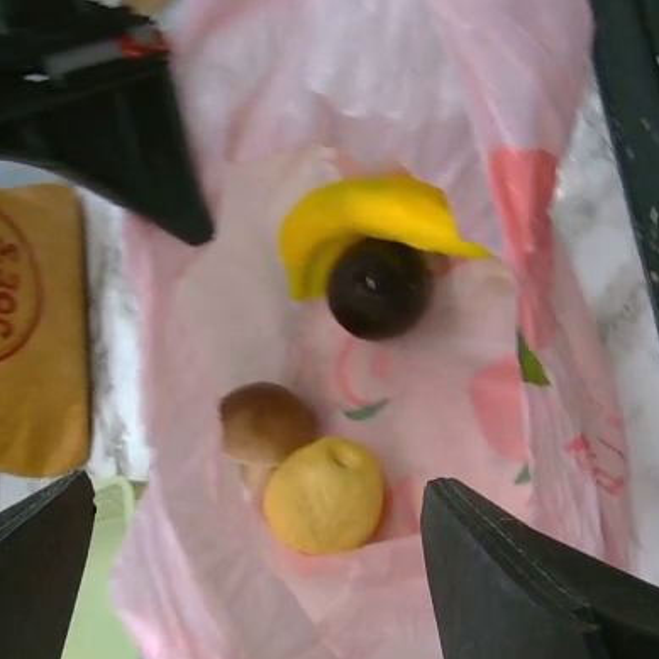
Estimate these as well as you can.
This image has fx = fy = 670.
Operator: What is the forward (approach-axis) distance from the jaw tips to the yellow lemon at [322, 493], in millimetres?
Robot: 141 millimetres
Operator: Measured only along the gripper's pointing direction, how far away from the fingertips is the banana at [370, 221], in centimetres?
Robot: 26.2 centimetres
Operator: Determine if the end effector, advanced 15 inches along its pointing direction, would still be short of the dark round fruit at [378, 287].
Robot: no
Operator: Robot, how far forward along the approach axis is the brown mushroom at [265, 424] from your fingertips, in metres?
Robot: 0.197 metres
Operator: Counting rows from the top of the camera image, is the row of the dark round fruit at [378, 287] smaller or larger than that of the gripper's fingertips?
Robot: smaller
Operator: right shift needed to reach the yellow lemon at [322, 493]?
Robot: yes
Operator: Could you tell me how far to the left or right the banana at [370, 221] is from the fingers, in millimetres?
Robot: right by 55 millimetres
